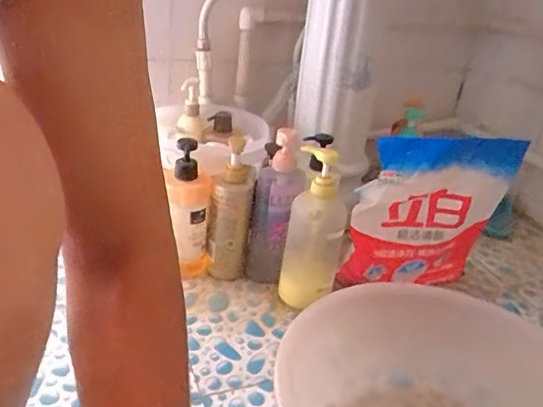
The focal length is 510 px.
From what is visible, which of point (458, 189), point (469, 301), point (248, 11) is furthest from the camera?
point (248, 11)

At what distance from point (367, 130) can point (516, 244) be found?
410mm

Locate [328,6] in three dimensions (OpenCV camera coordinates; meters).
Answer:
(0.098, -0.341, 0.881)

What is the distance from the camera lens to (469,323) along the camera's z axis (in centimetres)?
65.7

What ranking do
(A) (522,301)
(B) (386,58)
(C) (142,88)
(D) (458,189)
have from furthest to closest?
(B) (386,58), (A) (522,301), (D) (458,189), (C) (142,88)

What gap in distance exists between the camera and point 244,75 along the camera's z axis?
1.078 metres

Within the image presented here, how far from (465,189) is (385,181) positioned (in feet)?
0.442

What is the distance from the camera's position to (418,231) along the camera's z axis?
0.828m

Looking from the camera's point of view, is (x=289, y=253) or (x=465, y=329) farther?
(x=289, y=253)

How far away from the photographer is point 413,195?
0.784 m

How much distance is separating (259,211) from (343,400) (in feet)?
1.031

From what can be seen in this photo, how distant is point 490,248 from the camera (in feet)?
3.562

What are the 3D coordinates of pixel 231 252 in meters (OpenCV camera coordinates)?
(-0.067, 0.082, 0.848)

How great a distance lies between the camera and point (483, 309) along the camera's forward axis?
0.644 meters

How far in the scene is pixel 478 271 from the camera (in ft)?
3.217

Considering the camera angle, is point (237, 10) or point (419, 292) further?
point (237, 10)

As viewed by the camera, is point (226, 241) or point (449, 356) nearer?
point (449, 356)

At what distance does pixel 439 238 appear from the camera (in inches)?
33.05

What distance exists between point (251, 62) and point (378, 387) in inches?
27.27

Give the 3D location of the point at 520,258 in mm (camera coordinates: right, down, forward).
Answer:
(530, 117, 1082)

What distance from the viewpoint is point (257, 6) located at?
1.032m

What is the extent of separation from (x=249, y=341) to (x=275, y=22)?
63.9 centimetres

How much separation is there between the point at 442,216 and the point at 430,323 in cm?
19.5
